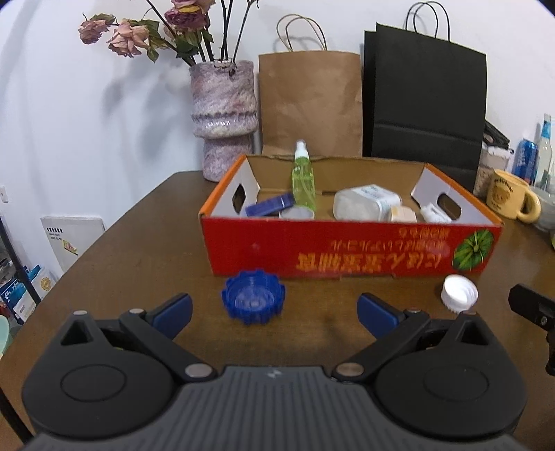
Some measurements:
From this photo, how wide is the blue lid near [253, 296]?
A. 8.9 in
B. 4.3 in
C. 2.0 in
C
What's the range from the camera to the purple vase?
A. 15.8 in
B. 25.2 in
A
